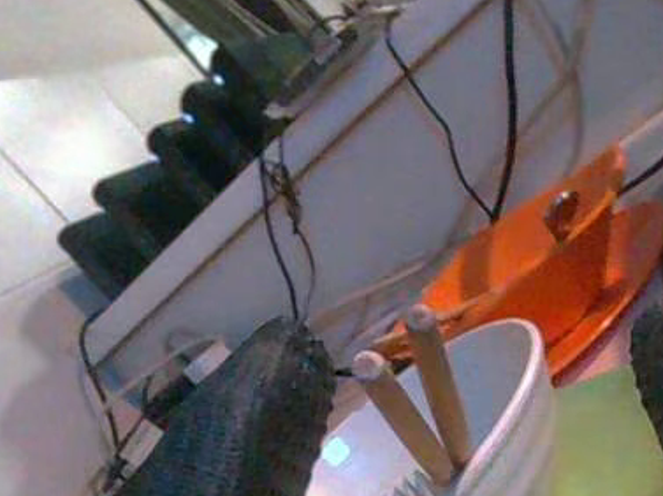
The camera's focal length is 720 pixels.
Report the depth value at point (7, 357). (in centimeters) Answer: 84.0 cm
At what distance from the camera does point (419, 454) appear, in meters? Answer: 0.181 m
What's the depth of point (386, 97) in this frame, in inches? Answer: 25.0 in
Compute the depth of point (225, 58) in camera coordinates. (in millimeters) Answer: 746 mm
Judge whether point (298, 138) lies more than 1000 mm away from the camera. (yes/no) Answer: No
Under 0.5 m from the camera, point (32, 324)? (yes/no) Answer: No
